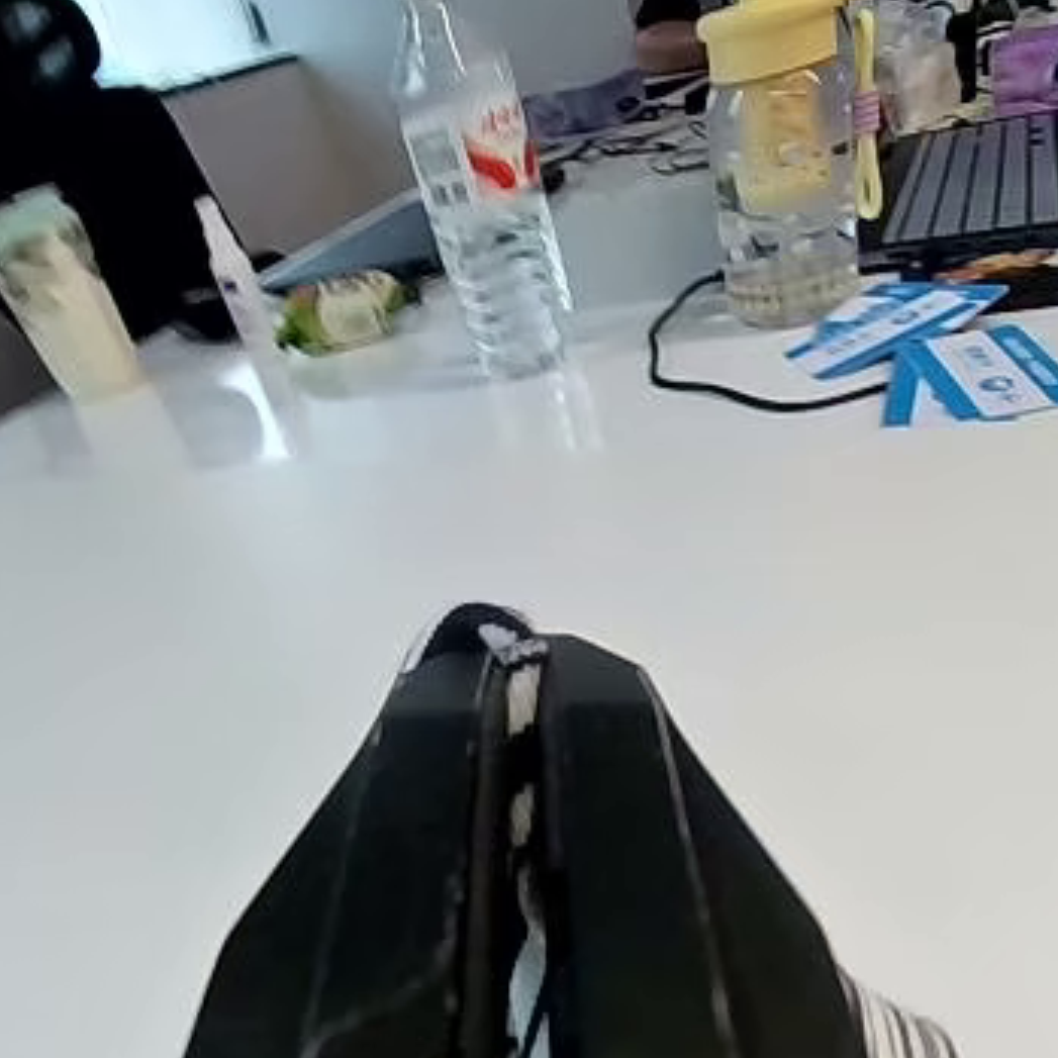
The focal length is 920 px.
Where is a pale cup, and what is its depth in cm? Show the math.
Pixel: (56, 286)
Endpoints: (16, 319), (102, 276)
Size in pixels = sqrt((102 - 16)**2 + (319 - 276)**2) = 96 px
Physical size ~ 8.2 cm
Distance = focal length * physical size / size in pixels = 920 * 8.2 / 96 = 78.6 cm
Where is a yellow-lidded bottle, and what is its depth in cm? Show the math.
Pixel: (780, 131)
Endpoints: (708, 121), (854, 124)
Size in pixels = sqrt((854 - 708)**2 + (124 - 121)**2) = 146 px
Physical size ~ 8.1 cm
Distance = focal length * physical size / size in pixels = 920 * 8.1 / 146 = 51.0 cm
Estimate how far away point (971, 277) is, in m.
0.552
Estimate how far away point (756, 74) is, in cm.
49.9
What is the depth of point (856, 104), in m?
0.526
